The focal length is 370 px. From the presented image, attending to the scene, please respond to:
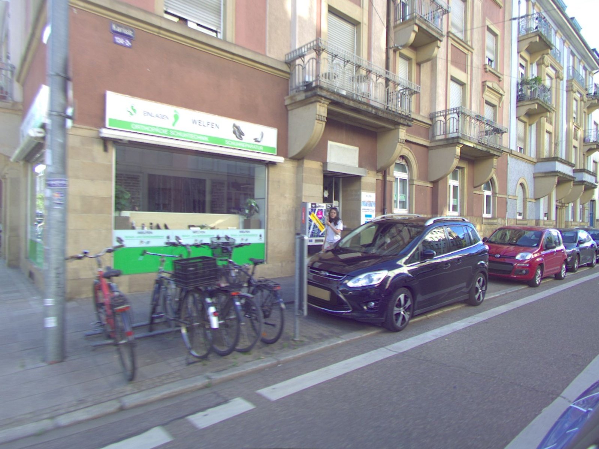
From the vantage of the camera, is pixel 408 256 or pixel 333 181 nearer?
pixel 408 256

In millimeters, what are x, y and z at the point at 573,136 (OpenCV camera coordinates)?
(18609, -5791, 26101)

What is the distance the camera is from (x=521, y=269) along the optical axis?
31.9 ft

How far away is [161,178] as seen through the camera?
449 inches

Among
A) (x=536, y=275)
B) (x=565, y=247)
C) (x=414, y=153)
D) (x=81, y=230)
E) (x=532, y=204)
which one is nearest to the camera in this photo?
(x=81, y=230)

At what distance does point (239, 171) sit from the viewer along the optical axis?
45.2 ft

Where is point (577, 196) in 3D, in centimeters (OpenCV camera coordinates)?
(1878, -183, 2599)

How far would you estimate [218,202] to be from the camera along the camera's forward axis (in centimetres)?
1255

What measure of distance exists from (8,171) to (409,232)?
34.8 ft

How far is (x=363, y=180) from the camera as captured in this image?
1090 centimetres

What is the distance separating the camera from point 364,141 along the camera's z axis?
429 inches

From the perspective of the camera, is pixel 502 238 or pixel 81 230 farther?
pixel 502 238

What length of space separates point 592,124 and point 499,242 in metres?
28.3

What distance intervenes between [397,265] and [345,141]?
5.62 m

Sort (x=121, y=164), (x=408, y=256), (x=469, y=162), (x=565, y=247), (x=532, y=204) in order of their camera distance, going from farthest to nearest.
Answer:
(x=532, y=204) > (x=469, y=162) > (x=565, y=247) > (x=121, y=164) > (x=408, y=256)

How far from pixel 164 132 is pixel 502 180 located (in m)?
17.0

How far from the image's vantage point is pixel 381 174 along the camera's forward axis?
1185 centimetres

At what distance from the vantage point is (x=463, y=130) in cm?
1324

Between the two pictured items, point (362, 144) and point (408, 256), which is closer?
point (408, 256)

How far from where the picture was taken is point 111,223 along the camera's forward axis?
6453mm

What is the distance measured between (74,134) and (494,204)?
59.7 ft

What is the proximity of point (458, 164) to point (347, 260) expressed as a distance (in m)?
11.7

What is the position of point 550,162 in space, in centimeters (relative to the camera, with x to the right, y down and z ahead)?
(1414, -339, 2156)
